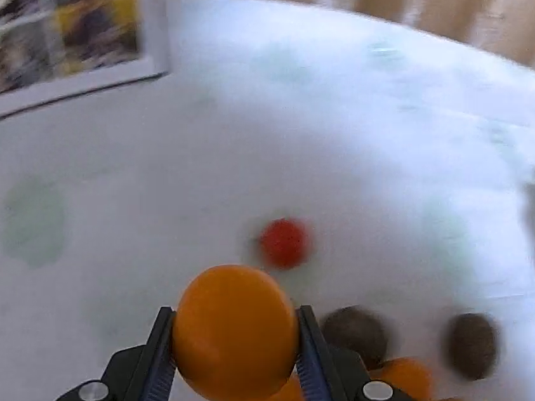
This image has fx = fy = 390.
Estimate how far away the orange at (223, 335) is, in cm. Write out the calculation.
Physical size ≈ 3.4 cm
Edge pixels: (172, 335), (297, 335)
Size in pixels = 297 − 172 = 125 px
Distance = focal length × physical size ÷ size in pixels = 390 × 3.4 ÷ 125 = 10.6 cm
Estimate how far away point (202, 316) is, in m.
0.10
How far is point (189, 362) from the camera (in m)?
0.10
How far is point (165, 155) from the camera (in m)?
0.26
